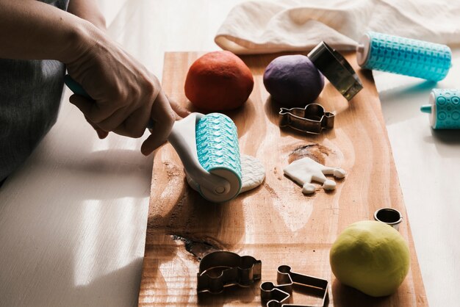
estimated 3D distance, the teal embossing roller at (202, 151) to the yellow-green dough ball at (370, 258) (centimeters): 18
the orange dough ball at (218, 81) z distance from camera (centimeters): 94
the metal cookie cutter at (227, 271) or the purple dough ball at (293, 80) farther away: purple dough ball
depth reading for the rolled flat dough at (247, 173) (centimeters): 85
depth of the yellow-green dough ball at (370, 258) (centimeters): 71
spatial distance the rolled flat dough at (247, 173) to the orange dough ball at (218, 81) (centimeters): 13
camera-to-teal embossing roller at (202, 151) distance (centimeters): 81
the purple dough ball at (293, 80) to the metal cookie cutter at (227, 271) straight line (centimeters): 28
